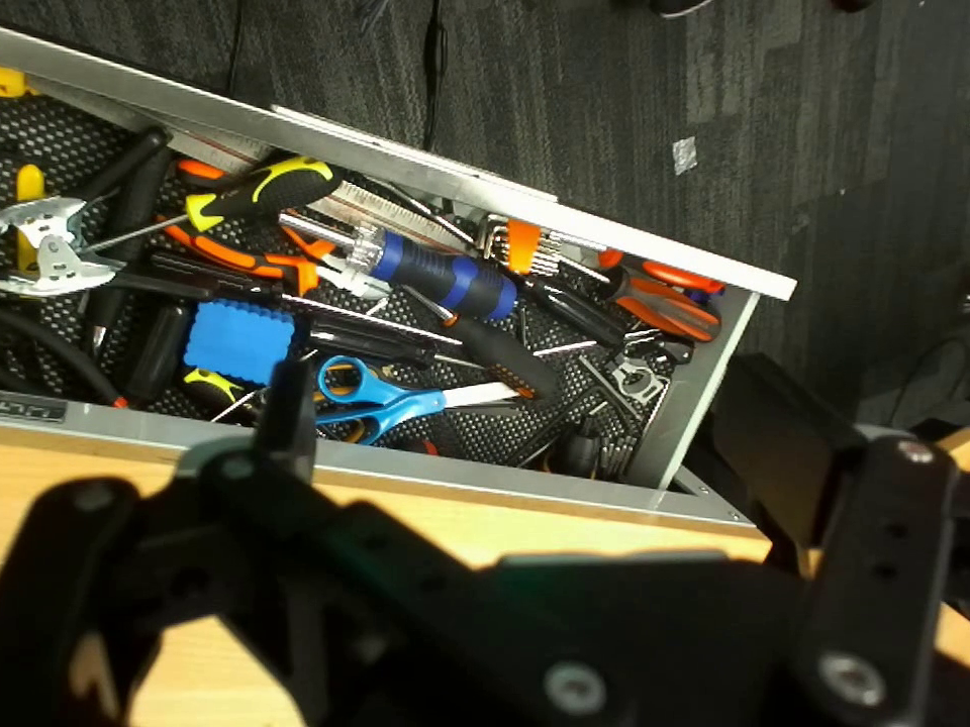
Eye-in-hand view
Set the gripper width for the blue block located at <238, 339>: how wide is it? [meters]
That'd be about 0.057 m.
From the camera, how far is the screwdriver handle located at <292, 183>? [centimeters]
Approximately 40.4 cm.
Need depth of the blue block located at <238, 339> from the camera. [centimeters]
The blue block located at <238, 339> sits about 43.8 cm away.
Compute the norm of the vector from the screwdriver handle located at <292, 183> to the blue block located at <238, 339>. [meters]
I'd say 0.098 m.
